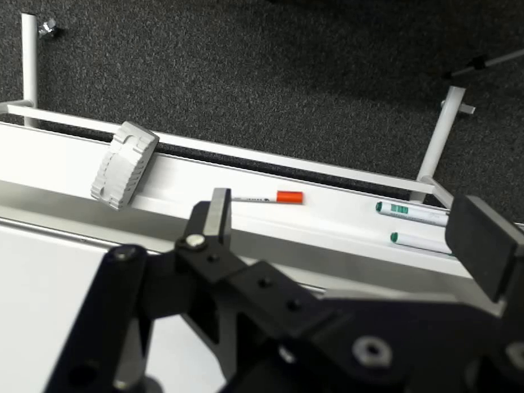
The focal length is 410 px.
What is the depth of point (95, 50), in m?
1.29
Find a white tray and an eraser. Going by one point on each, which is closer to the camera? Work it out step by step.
White tray: pixel (27, 158), depth ≈ 69.9 cm
Eraser: pixel (124, 164), depth ≈ 58.2 cm
Depths: 58.2 < 69.9
Answer: eraser
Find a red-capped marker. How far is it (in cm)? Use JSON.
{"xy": [290, 198], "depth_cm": 63.4}
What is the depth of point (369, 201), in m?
0.64
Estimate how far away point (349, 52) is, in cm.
117.4
